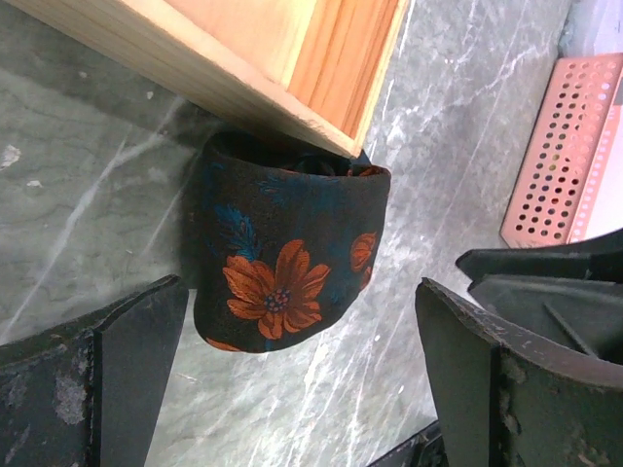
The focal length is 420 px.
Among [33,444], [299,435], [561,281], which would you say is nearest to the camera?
[33,444]

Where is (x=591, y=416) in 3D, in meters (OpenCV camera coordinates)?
(0.037, 0.024, 0.054)

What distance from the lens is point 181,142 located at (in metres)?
0.17

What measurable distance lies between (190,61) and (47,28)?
0.05m

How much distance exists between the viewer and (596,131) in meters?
0.53

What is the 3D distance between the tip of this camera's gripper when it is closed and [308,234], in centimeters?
1.8

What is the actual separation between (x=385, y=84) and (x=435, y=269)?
0.21 meters

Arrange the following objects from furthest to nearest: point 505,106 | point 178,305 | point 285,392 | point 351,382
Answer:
point 505,106 → point 351,382 → point 285,392 → point 178,305

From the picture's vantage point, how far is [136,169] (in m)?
0.15

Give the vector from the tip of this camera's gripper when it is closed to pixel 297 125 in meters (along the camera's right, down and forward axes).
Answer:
(0.000, -0.057, 0.000)

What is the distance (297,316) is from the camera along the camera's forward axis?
0.16 m

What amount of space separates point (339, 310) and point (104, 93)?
4.70 inches

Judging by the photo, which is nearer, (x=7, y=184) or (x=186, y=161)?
(x=7, y=184)

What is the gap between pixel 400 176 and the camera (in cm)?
31.2

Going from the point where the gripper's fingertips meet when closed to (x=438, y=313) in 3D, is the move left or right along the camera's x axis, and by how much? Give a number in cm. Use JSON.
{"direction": "right", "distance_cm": 4.2}

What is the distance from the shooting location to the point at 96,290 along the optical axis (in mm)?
152

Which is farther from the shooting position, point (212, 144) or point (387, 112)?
point (387, 112)

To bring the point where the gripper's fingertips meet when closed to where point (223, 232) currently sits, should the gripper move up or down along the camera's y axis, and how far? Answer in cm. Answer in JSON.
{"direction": "up", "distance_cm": 1.9}

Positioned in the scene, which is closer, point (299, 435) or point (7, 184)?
point (7, 184)

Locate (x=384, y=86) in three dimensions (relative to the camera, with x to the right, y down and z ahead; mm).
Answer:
(46, -93, 266)

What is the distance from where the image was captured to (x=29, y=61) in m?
0.12

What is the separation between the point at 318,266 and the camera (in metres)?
0.16

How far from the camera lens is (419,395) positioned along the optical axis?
46.7cm

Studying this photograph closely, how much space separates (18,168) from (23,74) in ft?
0.09

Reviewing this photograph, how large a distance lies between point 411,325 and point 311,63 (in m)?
0.28

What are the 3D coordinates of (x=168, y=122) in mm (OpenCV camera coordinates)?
(-54, -42, 159)

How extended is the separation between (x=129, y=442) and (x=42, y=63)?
0.11 meters
